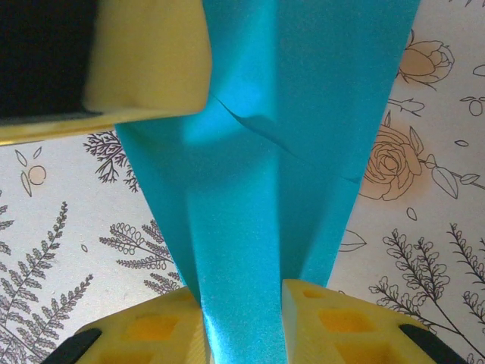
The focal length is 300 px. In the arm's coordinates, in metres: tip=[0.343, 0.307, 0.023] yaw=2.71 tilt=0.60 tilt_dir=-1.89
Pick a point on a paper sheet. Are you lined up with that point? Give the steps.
Paper sheet: at (302, 92)
Where the gripper would land, going straight down: (248, 293)
Gap right in the image ~ 0.020 m
Gap up in the image ~ 0.065 m
Image right, in the arm's axes = (cos(yaw), sin(yaw)) = (cos(2.71), sin(2.71)) = (-0.908, 0.418)
Image up, in the arm's axes = (-sin(yaw), cos(yaw)) = (-0.418, -0.908)
Move = gap right * image right + gap up * image up = 0.020 * (-0.908, 0.418) + 0.065 * (-0.418, -0.908) = (-0.045, -0.051) m
Goal = tip + move = (0.343, 0.307) + (-0.045, -0.051) = (0.298, 0.256) m
Length of the move = sqrt((-0.045)**2 + (-0.051)**2) = 0.068 m
Lined up (within 0.02 m)? 0.068 >= 0.02, so no
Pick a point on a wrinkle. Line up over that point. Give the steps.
Wrinkle: at (249, 121)
Where the gripper would land, going straight down: (248, 293)
Gap right in the image ~ 0.002 m
Gap up in the image ~ 0.056 m
Image right, in the arm's axes = (cos(yaw), sin(yaw)) = (cos(2.71), sin(2.71)) = (-0.908, 0.418)
Image up, in the arm's axes = (-sin(yaw), cos(yaw)) = (-0.418, -0.908)
Move = gap right * image right + gap up * image up = 0.002 * (-0.908, 0.418) + 0.056 * (-0.418, -0.908) = (-0.025, -0.050) m
Goal = tip + move = (0.343, 0.307) + (-0.025, -0.050) = (0.318, 0.257) m
Length of the move = sqrt((-0.025)**2 + (-0.050)**2) = 0.056 m
Lined up to begin with (within 0.02 m)? 0.056 >= 0.02, so no
